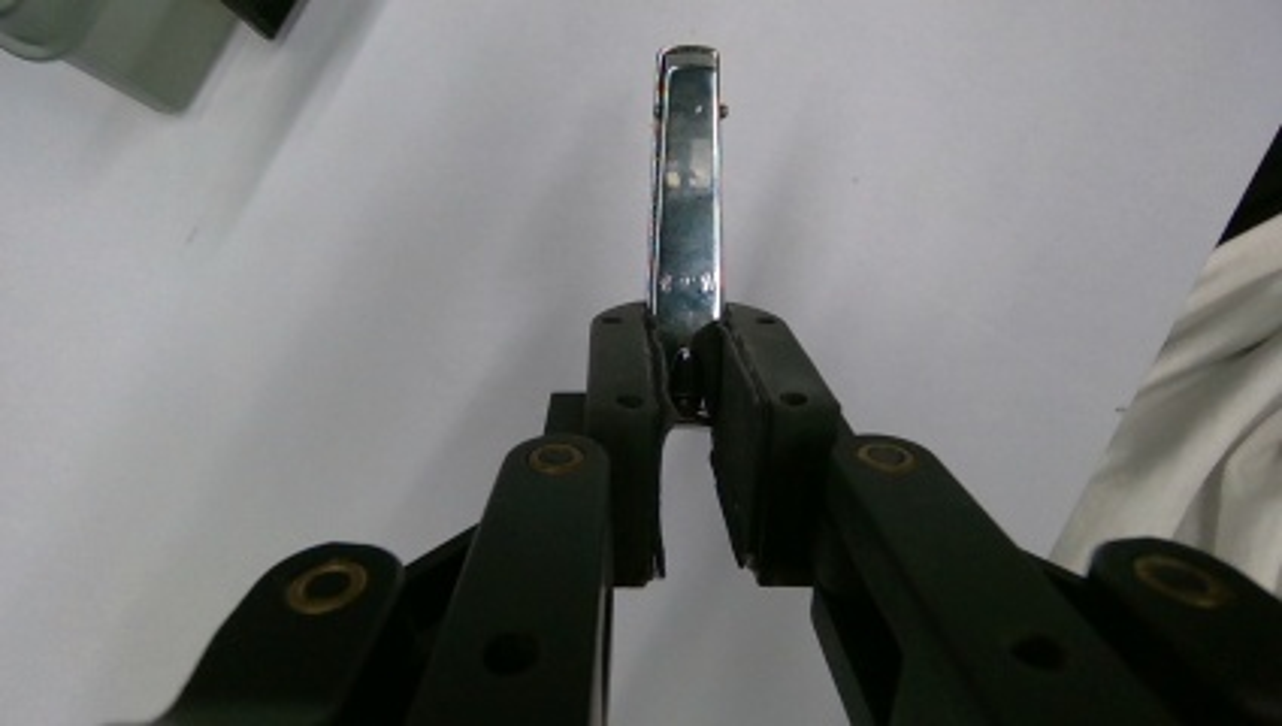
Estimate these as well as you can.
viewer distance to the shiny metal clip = 9.3 cm.
